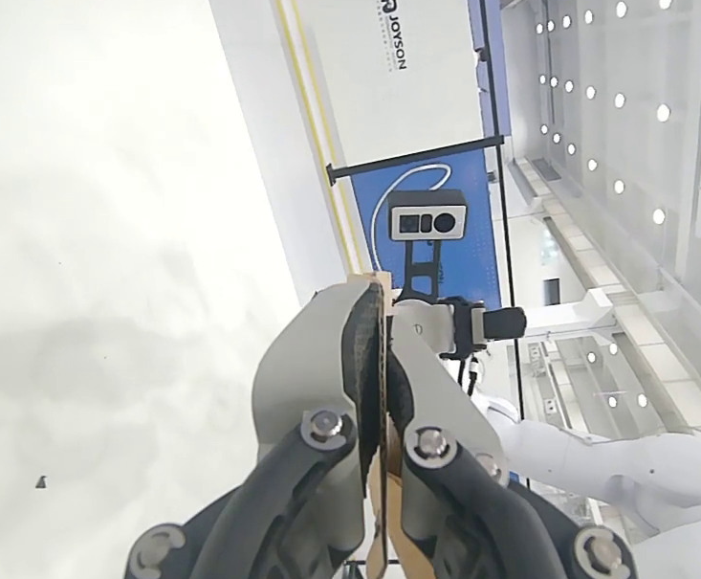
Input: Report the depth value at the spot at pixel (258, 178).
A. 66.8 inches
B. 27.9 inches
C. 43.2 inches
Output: B.
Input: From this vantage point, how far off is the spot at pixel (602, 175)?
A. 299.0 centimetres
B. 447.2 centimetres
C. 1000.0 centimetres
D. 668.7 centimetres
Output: D.
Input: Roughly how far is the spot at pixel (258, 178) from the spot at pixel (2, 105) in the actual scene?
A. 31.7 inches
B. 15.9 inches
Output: B.
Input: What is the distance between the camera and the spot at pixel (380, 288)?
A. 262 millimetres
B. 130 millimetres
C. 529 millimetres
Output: B.
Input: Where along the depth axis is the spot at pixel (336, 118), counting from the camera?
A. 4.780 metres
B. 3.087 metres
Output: B.
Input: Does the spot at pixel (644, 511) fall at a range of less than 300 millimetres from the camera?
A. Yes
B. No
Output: B.
